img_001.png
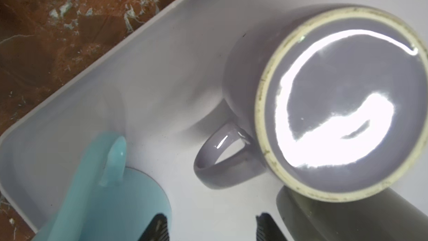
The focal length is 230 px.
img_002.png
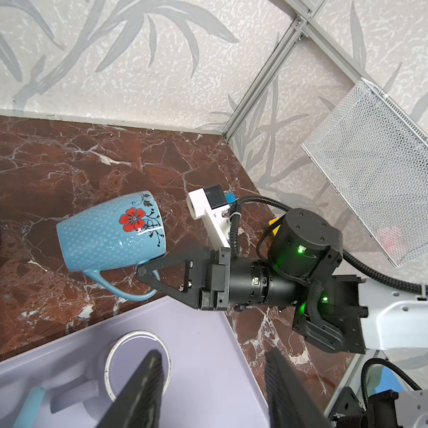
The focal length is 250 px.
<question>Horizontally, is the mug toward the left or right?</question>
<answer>left</answer>
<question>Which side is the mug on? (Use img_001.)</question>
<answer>right</answer>
